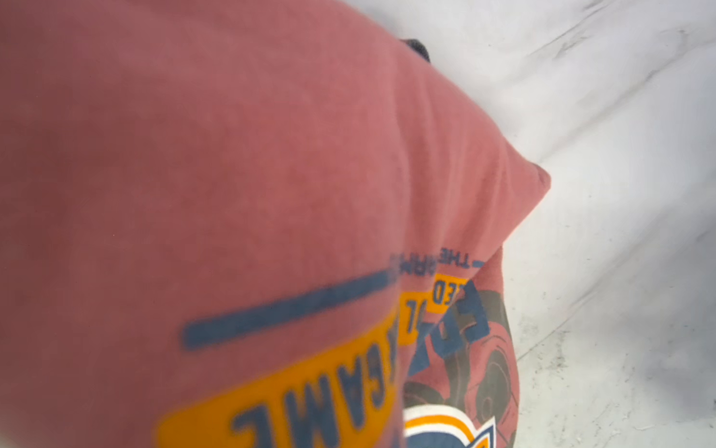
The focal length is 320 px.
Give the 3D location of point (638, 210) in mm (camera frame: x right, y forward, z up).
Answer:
(197, 238, 8)

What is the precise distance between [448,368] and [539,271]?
0.120 meters

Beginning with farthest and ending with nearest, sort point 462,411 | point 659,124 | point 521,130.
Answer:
point 659,124, point 521,130, point 462,411

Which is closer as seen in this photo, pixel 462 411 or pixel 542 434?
pixel 462 411

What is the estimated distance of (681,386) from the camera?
25.2cm

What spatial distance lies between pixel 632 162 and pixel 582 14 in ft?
0.325

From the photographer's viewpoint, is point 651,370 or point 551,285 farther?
point 651,370

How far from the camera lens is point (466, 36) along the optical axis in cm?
20.1

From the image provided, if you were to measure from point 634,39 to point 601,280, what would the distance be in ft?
0.510

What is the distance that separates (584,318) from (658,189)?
104 mm

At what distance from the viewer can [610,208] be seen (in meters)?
0.232

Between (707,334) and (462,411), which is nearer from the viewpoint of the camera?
(462,411)

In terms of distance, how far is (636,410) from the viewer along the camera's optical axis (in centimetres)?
24.1

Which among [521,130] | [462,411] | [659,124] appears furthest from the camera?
[659,124]

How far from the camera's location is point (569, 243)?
22.4 centimetres

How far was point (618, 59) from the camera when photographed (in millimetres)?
232

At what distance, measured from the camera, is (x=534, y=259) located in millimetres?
216

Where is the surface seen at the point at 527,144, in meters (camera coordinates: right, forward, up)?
(0.108, 0.214, 0.047)

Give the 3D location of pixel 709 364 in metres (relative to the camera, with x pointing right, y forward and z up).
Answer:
(0.272, 0.259, -0.102)

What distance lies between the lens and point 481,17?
20.4cm

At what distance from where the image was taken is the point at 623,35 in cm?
23.2

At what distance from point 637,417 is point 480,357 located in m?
0.193

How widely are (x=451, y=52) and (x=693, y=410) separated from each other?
12.26 inches
